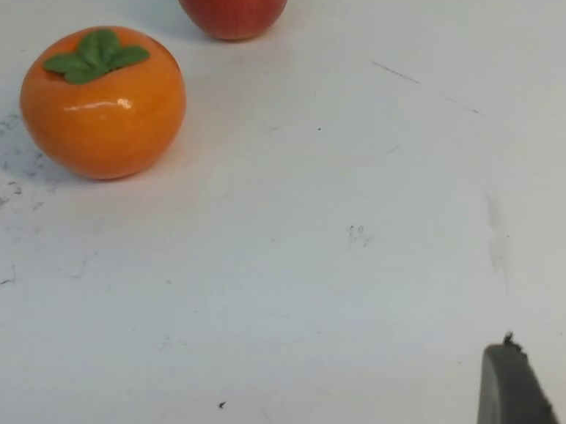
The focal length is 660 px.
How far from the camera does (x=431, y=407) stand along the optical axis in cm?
23.9

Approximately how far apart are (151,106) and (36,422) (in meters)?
0.156

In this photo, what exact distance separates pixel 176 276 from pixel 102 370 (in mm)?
55

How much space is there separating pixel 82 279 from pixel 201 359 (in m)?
0.077

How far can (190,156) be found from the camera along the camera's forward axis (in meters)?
0.372

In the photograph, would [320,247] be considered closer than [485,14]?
Yes

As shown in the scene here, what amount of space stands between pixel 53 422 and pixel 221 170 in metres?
0.157

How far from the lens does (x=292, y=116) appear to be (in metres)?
0.392

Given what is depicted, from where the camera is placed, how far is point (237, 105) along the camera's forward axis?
1.338ft

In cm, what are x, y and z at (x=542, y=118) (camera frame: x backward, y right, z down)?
(-36.7, 14.5, -5.2)

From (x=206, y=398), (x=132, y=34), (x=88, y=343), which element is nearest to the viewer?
(x=206, y=398)

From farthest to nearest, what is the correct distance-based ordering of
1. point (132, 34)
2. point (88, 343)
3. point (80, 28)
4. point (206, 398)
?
1. point (80, 28)
2. point (132, 34)
3. point (88, 343)
4. point (206, 398)

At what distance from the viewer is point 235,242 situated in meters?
0.316

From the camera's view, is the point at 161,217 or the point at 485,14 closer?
the point at 161,217

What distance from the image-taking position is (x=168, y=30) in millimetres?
490

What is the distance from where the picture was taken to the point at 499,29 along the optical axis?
44.7 centimetres

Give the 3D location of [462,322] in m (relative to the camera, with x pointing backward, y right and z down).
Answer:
(-0.267, 0.073, 0.045)

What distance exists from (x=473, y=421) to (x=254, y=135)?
208 mm

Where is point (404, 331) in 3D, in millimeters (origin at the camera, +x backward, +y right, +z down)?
(-266, 49, 49)

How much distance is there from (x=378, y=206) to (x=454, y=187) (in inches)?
1.57

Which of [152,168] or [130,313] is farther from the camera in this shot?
[152,168]

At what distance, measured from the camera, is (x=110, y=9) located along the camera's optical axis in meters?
0.522

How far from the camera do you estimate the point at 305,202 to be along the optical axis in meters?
0.333
